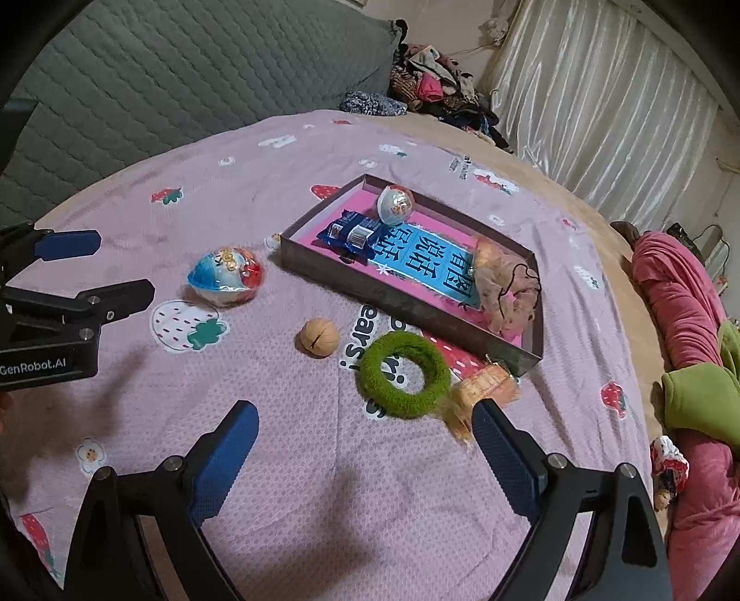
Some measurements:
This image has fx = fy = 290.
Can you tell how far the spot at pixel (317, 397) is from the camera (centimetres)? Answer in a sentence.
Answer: In this image, the depth of the spot at pixel (317, 397) is roughly 20.8 cm.
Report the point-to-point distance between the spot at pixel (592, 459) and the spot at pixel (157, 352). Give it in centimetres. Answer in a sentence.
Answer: The estimated distance from the spot at pixel (157, 352) to the spot at pixel (592, 459) is 43.9 cm.
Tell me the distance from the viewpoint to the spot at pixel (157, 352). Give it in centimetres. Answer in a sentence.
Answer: The distance between the lens and the spot at pixel (157, 352) is 18.9 cm.
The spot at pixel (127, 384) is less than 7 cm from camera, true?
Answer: no
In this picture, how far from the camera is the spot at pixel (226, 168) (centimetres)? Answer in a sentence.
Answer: The distance between the lens and the spot at pixel (226, 168) is 39.5 cm.
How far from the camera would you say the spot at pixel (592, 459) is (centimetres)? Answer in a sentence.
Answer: The photo places the spot at pixel (592, 459) at a depth of 20.9 cm.
